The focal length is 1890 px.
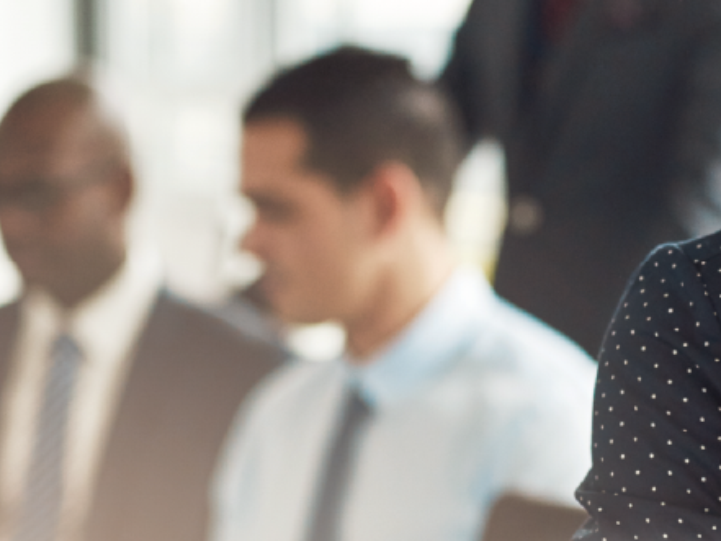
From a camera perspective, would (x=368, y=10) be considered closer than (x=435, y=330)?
No

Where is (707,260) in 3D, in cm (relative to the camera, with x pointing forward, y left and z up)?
(113, -21, 1)

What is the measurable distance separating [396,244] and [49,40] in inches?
149

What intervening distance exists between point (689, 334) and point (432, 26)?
326 centimetres

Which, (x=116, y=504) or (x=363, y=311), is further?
(x=116, y=504)

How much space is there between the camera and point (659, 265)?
114 centimetres

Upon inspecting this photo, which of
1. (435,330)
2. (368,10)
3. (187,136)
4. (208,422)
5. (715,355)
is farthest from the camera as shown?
(187,136)

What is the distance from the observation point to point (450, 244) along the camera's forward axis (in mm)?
2335

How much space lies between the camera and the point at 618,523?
3.62 feet

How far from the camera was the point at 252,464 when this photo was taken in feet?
7.76

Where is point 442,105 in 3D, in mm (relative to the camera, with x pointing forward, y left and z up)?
(2451, -106, 215)

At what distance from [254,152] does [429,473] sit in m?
0.53

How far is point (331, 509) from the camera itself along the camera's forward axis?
82.4 inches

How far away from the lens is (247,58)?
199 inches

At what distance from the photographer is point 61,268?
3.01 metres

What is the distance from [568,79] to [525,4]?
164mm

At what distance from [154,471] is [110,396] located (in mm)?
269

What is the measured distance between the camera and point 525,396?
6.74 ft

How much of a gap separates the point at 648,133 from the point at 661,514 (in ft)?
4.85

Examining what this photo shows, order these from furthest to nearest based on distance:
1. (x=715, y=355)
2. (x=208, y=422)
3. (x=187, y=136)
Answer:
(x=187, y=136) > (x=208, y=422) > (x=715, y=355)

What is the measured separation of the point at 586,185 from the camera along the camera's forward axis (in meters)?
2.57

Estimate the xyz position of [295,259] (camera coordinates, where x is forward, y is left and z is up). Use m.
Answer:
(2.33, 0.08, 0.01)
